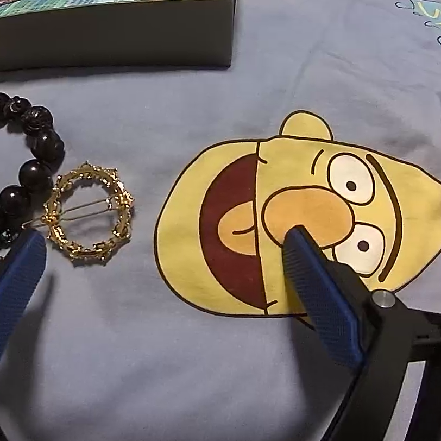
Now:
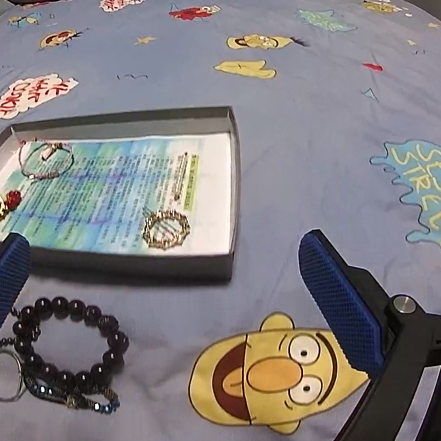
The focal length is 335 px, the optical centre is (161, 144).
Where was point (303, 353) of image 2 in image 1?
[350, 186]
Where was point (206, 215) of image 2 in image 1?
hidden
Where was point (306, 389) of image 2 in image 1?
[362, 247]
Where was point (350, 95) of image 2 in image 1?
out of view
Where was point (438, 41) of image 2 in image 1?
out of view
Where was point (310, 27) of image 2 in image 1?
out of view
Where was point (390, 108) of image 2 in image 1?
out of view
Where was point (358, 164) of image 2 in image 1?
[383, 3]
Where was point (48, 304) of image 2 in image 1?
out of view
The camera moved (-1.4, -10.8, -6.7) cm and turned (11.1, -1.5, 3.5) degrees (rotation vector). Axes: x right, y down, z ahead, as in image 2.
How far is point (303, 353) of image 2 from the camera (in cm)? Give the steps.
In image 1: (350, 186)
Lens distortion: too large to triangulate
Depth ≈ 18.0 cm
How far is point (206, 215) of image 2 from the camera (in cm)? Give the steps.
In image 1: hidden, so can't triangulate
Depth ≈ 28.2 cm
